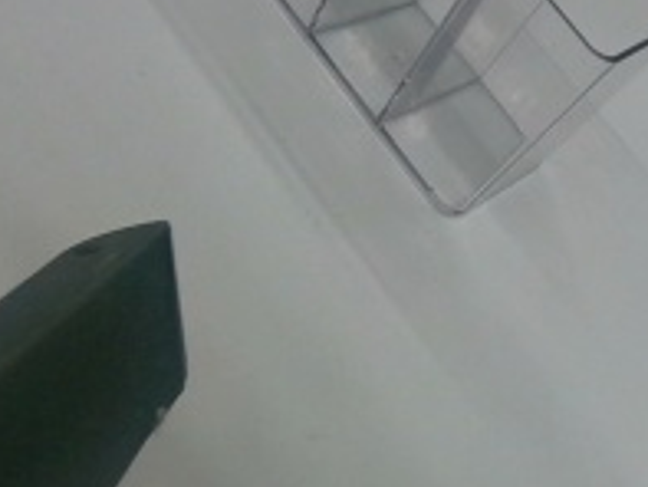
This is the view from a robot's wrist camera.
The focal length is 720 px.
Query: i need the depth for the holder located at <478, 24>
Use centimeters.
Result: 19.3
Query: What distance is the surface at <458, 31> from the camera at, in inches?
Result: 7.8
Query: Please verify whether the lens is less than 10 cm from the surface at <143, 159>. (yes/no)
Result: no
